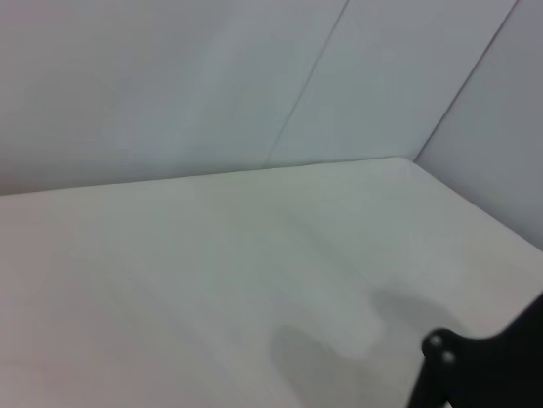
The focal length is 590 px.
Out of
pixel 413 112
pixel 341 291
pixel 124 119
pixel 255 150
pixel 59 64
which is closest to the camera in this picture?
pixel 59 64

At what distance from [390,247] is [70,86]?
0.35m

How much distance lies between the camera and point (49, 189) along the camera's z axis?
437 mm

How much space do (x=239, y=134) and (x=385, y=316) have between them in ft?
0.70

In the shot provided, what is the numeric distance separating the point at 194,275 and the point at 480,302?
31.8 centimetres

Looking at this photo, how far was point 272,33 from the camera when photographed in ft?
1.65

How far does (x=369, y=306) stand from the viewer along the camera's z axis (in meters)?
0.49

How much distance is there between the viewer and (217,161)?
1.848ft

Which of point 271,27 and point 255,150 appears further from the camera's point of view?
point 255,150

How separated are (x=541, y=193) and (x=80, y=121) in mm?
643

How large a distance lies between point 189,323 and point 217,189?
191mm

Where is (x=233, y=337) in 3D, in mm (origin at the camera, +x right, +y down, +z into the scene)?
(-24, 85, 379)

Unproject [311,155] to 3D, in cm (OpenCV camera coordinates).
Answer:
(4.5, -5.6, 68.7)

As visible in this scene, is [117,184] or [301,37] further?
[301,37]

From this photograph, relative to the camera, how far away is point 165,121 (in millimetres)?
478

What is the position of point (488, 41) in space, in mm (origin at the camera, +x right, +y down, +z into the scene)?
(296, -221, 837)

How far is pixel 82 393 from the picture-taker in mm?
291

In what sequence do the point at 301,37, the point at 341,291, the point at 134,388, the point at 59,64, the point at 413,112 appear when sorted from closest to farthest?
the point at 134,388 < the point at 59,64 < the point at 341,291 < the point at 301,37 < the point at 413,112

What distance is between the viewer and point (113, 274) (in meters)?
0.38

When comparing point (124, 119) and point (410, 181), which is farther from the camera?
point (410, 181)

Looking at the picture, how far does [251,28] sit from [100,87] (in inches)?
5.43

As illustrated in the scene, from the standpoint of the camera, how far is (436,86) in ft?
2.65

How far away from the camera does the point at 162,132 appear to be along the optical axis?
484 mm
